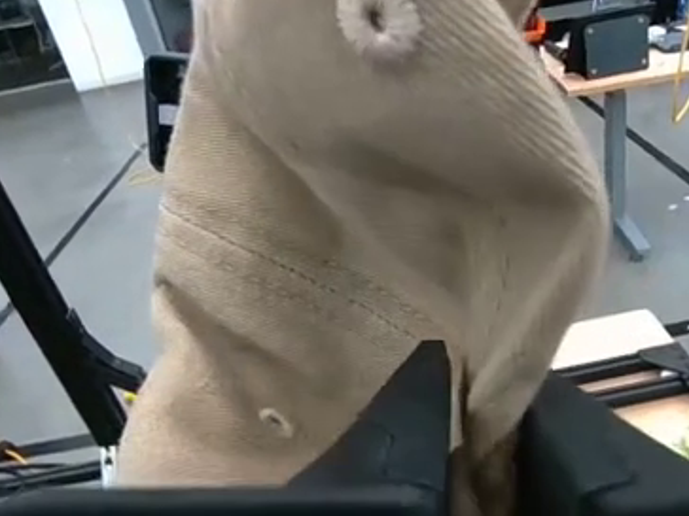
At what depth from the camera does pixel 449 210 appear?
0.314 feet

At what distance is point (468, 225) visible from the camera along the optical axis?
9.5cm

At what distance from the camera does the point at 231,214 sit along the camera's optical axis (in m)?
0.12

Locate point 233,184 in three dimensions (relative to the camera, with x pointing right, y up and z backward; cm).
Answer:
(-2.1, 1.4, -12.1)

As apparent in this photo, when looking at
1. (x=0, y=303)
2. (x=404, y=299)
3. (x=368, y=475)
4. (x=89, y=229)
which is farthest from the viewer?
(x=89, y=229)

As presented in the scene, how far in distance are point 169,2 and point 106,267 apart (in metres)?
3.50

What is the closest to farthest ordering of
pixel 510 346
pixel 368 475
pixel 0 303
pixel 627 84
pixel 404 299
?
1. pixel 368 475
2. pixel 510 346
3. pixel 404 299
4. pixel 627 84
5. pixel 0 303

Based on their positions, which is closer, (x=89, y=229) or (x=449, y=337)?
(x=449, y=337)

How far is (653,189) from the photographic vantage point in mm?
2945

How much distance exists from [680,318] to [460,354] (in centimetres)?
236.6

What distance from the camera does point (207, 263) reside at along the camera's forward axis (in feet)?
0.41

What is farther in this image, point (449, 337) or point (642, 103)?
point (642, 103)

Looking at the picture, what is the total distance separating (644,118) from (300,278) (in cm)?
417.5

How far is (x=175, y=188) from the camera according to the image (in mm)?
131

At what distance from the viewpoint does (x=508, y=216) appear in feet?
0.29

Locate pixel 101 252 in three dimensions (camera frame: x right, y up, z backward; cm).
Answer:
(-136.2, 3.0, -359.2)

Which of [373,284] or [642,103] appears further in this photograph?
[642,103]

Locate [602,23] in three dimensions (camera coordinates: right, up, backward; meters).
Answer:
(0.927, 0.841, -2.106)

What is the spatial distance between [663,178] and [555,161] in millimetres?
3401

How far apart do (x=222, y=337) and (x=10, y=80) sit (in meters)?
6.80

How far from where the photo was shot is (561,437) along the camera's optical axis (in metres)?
0.07

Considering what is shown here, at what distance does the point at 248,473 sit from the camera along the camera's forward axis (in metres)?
0.13

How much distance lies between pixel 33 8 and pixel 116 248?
3441 mm
